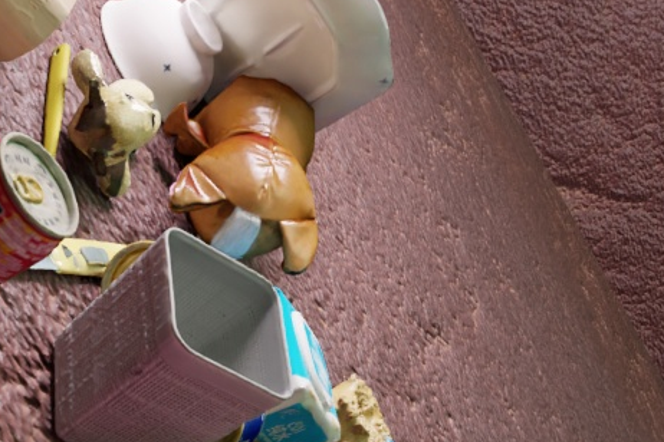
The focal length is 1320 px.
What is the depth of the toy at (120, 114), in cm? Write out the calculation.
Edge pixels: (98, 59), (98, 188)
Real span ≈ 9.2 cm
Span in pixels = 188 - 59 = 129 px
Distance = focal length × real span / span in pixels = 1320 × 9.2 / 129 = 94.1 cm
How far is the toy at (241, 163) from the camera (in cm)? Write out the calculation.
Edge pixels: (237, 76), (238, 258)
Real span ≈ 14.1 cm
Span in pixels = √((238 - 237)² + (258 - 76)²) = 182 px
Distance = focal length × real span / span in pixels = 1320 × 14.1 / 182 = 102.3 cm
